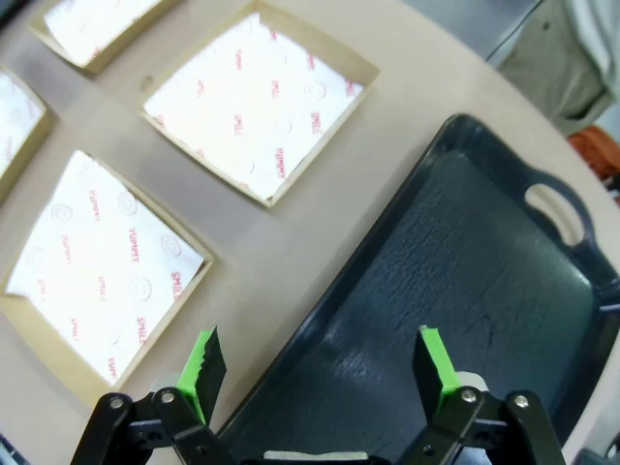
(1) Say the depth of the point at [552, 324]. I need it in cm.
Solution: 27.2
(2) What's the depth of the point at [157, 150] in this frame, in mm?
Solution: 248
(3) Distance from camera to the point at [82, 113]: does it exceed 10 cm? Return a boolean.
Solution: true
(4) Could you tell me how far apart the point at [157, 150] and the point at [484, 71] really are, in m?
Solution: 0.315
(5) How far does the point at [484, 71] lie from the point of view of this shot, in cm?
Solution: 29.8
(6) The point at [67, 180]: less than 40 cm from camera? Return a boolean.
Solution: true
